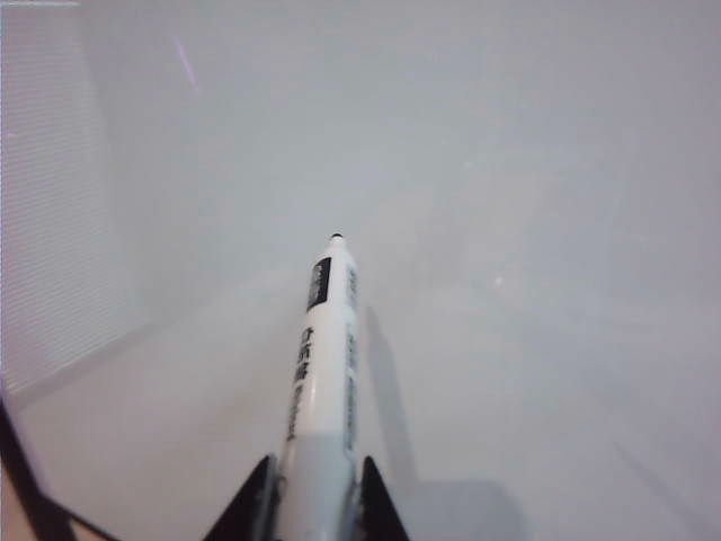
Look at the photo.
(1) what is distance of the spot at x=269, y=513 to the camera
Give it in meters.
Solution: Approximately 0.082 m.
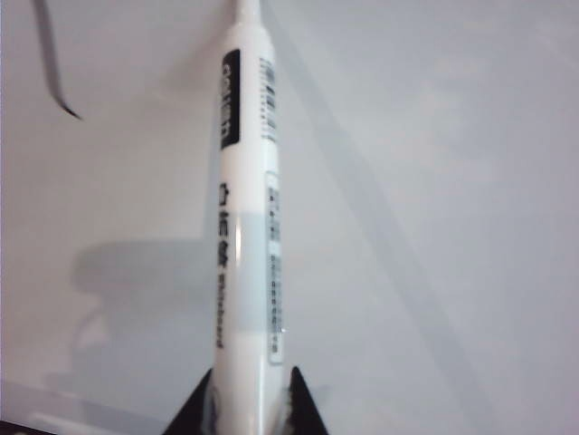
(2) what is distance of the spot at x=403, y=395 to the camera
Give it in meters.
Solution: Approximately 0.272 m.
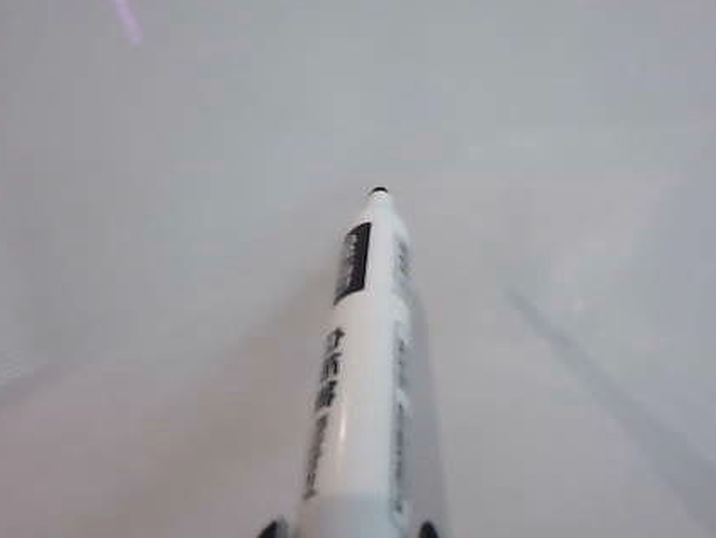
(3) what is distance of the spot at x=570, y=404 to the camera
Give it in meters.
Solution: Approximately 0.223 m.
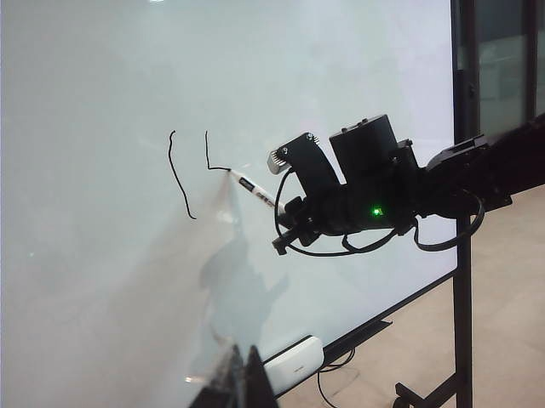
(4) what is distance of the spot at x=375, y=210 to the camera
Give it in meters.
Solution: Approximately 0.383 m.
